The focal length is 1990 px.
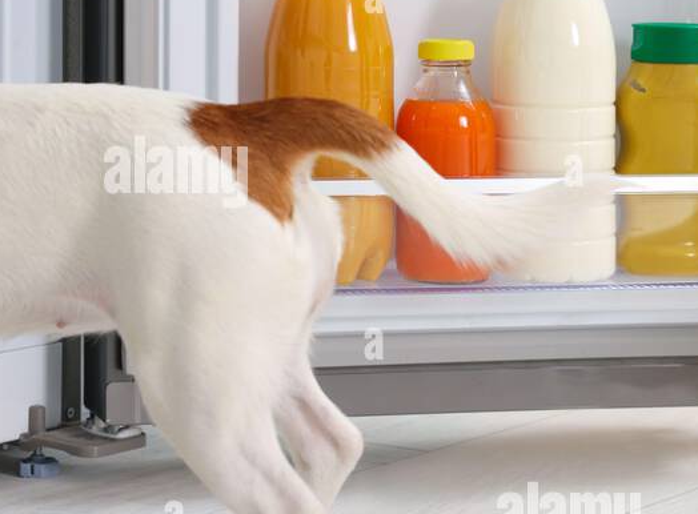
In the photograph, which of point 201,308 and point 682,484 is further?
point 682,484

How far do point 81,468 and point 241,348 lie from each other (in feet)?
2.11

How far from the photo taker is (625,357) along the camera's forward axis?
1.74m

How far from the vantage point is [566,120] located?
1702 millimetres

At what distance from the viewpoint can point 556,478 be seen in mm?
1752

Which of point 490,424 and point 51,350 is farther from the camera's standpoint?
point 490,424

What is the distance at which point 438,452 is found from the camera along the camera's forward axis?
1847mm

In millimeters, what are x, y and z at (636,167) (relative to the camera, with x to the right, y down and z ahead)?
(247, -78, 1751)

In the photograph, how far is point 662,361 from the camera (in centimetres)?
174

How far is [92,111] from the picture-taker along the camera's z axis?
1.19 meters

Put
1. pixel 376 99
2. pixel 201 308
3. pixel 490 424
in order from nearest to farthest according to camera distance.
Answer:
1. pixel 201 308
2. pixel 376 99
3. pixel 490 424

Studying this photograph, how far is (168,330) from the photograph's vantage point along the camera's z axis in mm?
1141

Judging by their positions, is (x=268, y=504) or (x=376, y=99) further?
(x=376, y=99)

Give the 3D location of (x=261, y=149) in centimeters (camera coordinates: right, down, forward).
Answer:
(-5, -6, 118)

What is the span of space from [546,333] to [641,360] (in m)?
0.09

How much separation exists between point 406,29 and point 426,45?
0.29ft

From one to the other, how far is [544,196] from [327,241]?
0.45ft

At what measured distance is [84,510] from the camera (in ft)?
5.27

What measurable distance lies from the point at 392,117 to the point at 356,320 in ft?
0.58

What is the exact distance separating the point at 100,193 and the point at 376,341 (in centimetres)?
53

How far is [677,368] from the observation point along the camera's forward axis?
5.71 feet

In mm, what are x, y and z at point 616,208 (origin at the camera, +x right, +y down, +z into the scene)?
(234, -43, 1777)

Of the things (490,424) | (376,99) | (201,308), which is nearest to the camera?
(201,308)
